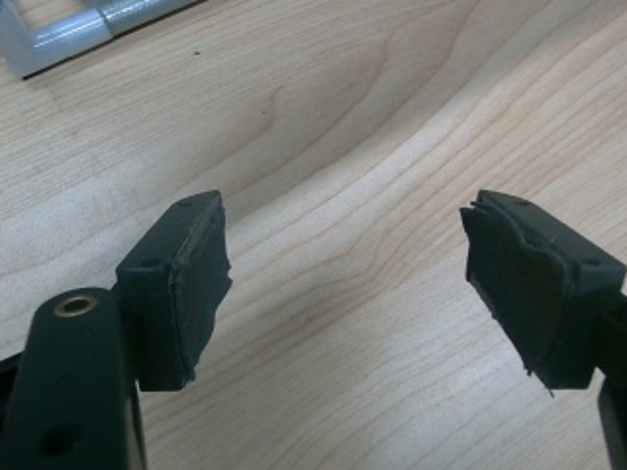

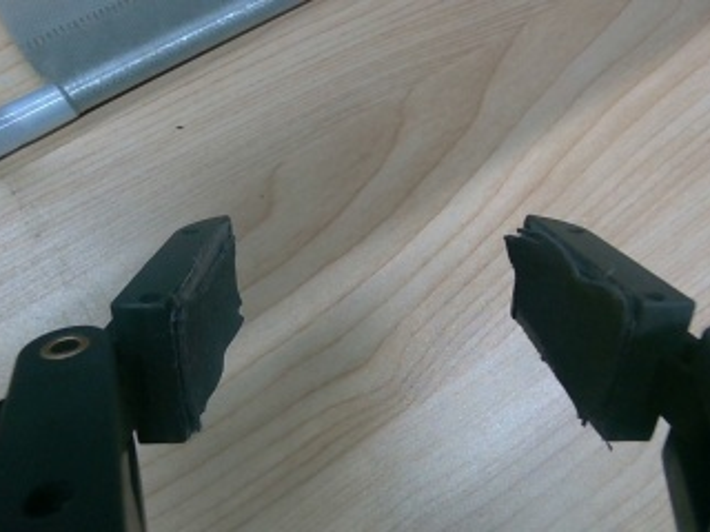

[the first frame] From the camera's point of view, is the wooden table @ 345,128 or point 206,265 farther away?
The wooden table @ 345,128.
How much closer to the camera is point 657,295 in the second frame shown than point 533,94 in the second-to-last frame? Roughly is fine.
10cm.
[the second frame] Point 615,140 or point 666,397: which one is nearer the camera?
Point 666,397.
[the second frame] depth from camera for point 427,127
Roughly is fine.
Around 17cm.
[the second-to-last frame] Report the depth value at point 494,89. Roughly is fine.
Around 17cm.
